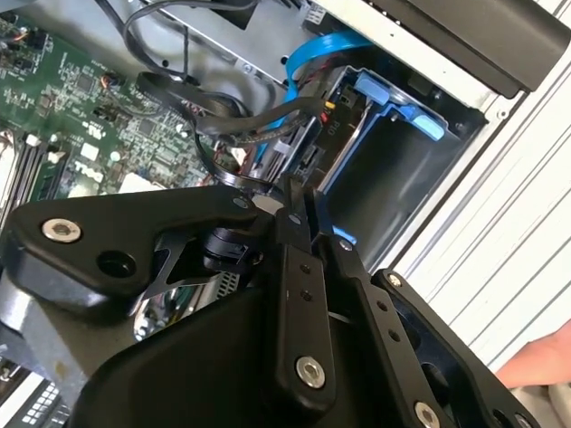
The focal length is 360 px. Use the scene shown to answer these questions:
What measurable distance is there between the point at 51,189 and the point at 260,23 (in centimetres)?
24.3

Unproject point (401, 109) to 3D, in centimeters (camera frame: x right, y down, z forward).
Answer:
(6.2, -5.6, 19.1)

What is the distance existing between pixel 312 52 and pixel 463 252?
0.937 feet

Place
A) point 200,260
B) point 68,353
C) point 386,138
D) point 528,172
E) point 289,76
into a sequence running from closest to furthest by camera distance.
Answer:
point 68,353 → point 200,260 → point 289,76 → point 386,138 → point 528,172

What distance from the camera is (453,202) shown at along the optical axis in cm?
34.4

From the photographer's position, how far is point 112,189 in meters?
0.329

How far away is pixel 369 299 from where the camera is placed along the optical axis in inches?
3.74

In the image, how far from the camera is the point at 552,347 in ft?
1.764

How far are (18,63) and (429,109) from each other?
0.320 meters

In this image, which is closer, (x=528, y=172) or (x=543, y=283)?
(x=528, y=172)

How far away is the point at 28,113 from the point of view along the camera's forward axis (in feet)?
1.002

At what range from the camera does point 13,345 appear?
0.244 feet

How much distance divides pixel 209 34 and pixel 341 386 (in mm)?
208

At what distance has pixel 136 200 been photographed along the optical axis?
0.091 m

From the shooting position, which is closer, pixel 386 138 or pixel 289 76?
pixel 289 76

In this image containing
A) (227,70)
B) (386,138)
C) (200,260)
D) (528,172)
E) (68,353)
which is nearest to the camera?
(68,353)

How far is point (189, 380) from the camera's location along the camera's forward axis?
0.062 meters

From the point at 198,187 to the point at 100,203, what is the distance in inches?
1.21

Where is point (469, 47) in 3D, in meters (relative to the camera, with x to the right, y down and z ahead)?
(0.077, -0.070, 0.149)

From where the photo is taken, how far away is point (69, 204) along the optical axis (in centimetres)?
7.9

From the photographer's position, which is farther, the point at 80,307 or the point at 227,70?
the point at 227,70

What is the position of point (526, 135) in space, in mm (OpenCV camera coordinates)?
(217, -71, 320)

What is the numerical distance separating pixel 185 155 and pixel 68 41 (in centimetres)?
13.1
